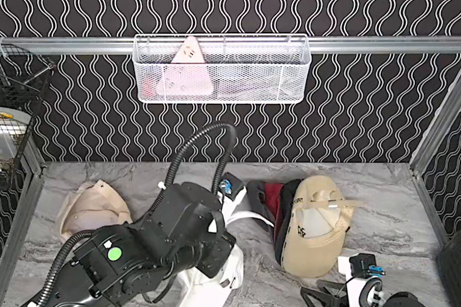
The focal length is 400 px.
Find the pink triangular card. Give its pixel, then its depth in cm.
(181, 81), 89.4 cm
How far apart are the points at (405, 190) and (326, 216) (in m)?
0.325
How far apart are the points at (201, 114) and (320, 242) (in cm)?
48.3
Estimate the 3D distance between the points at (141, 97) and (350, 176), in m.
0.669
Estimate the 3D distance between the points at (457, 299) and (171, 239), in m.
0.769
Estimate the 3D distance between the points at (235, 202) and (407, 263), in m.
0.662
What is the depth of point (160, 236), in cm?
46.7
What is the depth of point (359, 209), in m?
1.127
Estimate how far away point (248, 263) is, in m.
1.016
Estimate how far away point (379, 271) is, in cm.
56.8
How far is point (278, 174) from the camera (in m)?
1.216
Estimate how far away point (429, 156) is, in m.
1.214
